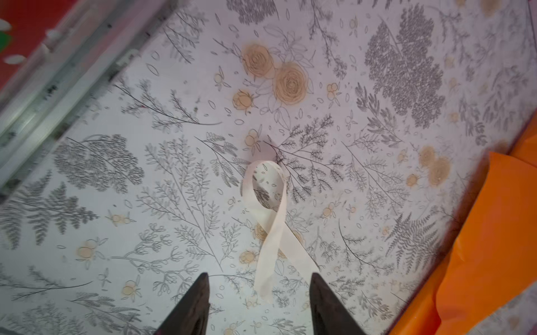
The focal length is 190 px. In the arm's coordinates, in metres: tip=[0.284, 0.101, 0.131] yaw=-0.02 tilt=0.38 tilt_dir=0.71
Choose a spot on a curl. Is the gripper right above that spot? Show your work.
Curl: at (268, 220)
Going straight down, the gripper lands at: (227, 199)
Offset right in the image ≈ 0.050 m
Offset up in the image ≈ -0.031 m
Image right, in the arm's axes = (cos(yaw), sin(yaw)) = (cos(-0.02), sin(-0.02)) = (1.000, -0.020)
Image up, in the arm's axes = (-sin(yaw), cos(yaw)) = (0.020, 1.000)
Move = offset right * image right + offset up * image up = 0.050 * (1.000, -0.020) + (-0.031) * (0.020, 1.000) = (0.049, -0.032) m
New position = tip + move = (0.284, 0.101) + (0.049, -0.032) = (0.333, 0.069) m
Distance to move = sqrt(0.049^2 + (-0.032)^2) = 0.059 m
Lined up (within 0.02 m)? 0.059 >= 0.02, so no
